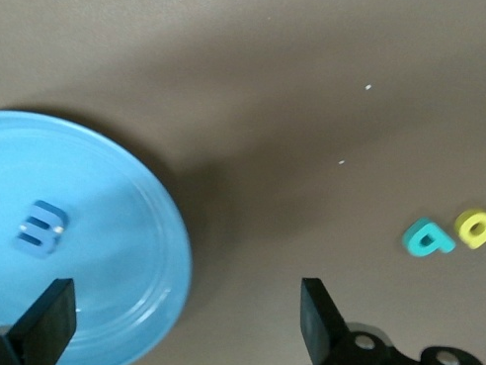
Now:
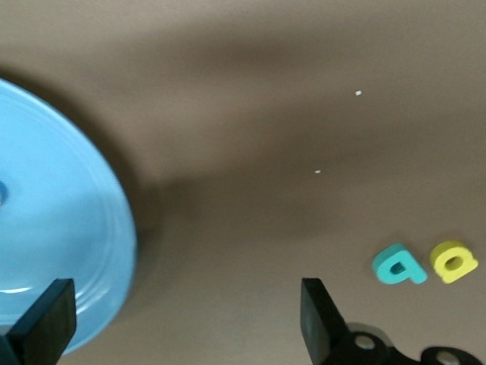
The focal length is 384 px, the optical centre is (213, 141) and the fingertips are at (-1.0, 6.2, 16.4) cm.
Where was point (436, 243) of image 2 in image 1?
[459, 212]
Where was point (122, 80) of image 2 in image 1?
[154, 101]
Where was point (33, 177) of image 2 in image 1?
[89, 201]
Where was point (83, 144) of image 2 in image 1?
[130, 164]
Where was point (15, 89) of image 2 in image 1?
[66, 123]
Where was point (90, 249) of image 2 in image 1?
[147, 257]
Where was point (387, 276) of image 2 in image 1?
[418, 249]
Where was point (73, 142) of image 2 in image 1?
[121, 164]
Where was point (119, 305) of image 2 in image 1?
[181, 303]
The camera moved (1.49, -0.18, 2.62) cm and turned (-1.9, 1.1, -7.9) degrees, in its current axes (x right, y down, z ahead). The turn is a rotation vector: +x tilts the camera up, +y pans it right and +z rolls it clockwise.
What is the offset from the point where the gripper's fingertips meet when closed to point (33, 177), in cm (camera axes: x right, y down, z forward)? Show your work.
Match in image 1: (89, 201)
Lens distortion: small
With the camera's turn undone = (89, 201) rotated by (1.9, -1.1, 7.9) degrees = (75, 170)
Shift in x = 75 - 33 = 42 px
Pixels from centre = 75 - 213 = -138 px
Depth = (focal length * move right - pixels from centre * move ahead) / shift = (384 * 1.49 - (-138) * 2.62) / 42 = (572.16 - (-361.56)) / 42 = 933.72 / 42 = 22.2 cm
Right of the camera = (x - centre x) * depth / focal length = (33 - 213) * 22.2 / 384 = -10.4 cm
Down from the camera = (y - centre y) * depth / focal length = (177 - 141) * 22.2 / 384 = 2.1 cm
From the fingertips = (right, down, depth) - fingertips = (-10.4, 2.1, 22.2) - (-1.0, 6.2, 16.4) = (-9.4, -4.1, 5.8) cm
Is that point where the fingertips would close? no
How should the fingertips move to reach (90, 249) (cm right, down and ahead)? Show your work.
Match in image 1: (147, 257)
Lens distortion: small
With the camera's turn undone = (147, 257) rotated by (1.9, -1.1, 7.9) degrees = (126, 233)
Shift in x = 126 - 90 = 36 px
Pixels from centre = 126 - 213 = -87 px
Depth = (focal length * move right - pixels from centre * move ahead) / shift = (384 * 1.49 - (-87) * 2.62) / 36 = (572.16 - (-227.94)) / 36 = 800.1 / 36 = 22.2 cm
Right of the camera = (x - centre x) * depth / focal length = (90 - 213) * 22.2 / 384 = -7.1 cm
Down from the camera = (y - centre y) * depth / focal length = (249 - 141) * 22.2 / 384 = 6.2 cm
From the fingertips = (right, down, depth) - fingertips = (-7.1, 6.2, 22.2) - (-1.0, 6.2, 16.4) = (-6.1, 0.0, 5.8) cm
Is that point where the fingertips would close? no
